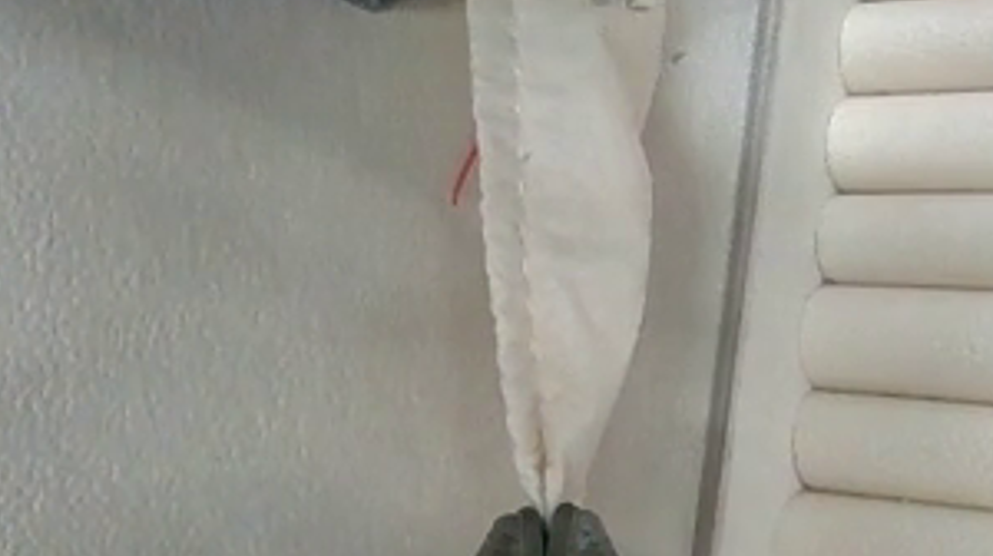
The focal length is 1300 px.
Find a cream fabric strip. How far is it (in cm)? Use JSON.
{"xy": [564, 230], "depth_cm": 15.6}
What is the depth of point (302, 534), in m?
0.150
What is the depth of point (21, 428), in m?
0.128
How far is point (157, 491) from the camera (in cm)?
13.8
